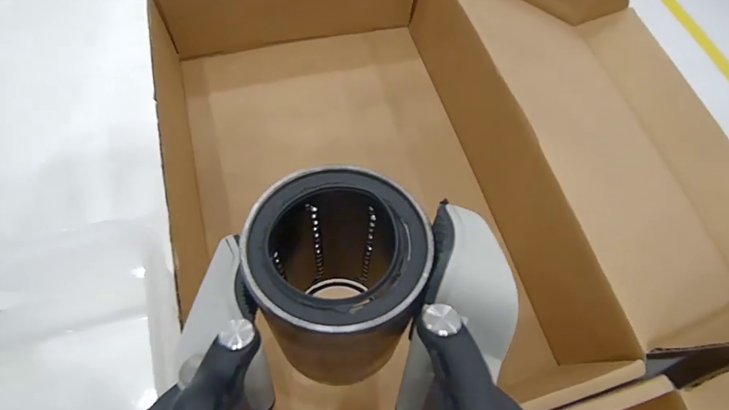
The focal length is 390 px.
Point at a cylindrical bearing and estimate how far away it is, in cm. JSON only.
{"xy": [334, 325], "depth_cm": 9.6}
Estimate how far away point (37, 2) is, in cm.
34.4
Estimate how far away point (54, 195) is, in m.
0.27
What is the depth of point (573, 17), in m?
0.37
